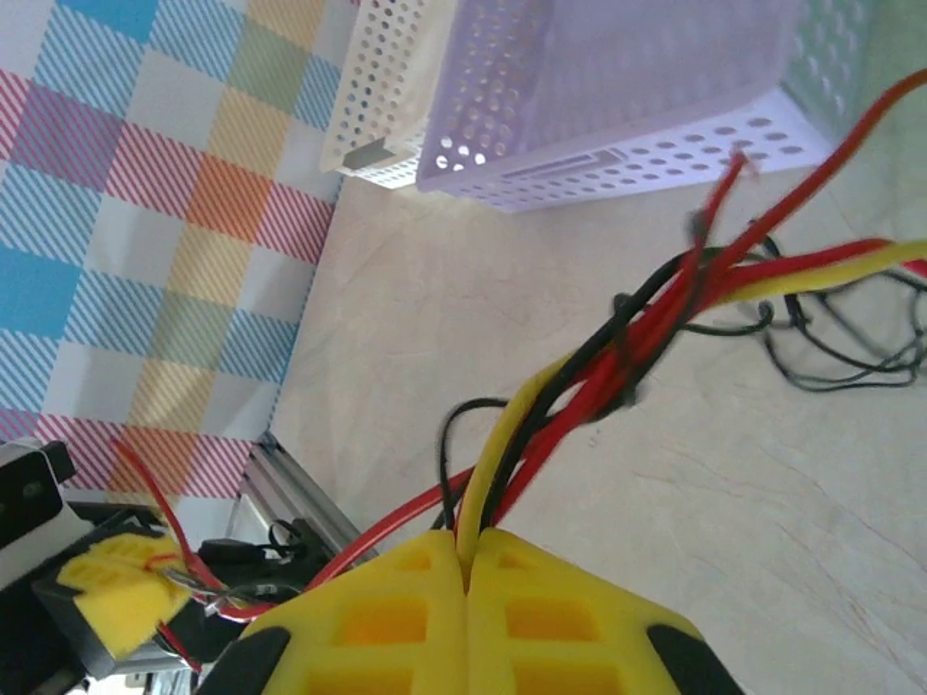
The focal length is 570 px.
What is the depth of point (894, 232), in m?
0.235
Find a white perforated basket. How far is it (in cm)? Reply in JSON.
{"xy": [378, 57], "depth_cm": 59.8}
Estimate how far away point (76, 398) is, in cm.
66.4
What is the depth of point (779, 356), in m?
0.260
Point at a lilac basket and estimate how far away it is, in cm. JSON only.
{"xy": [568, 100], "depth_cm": 41.5}
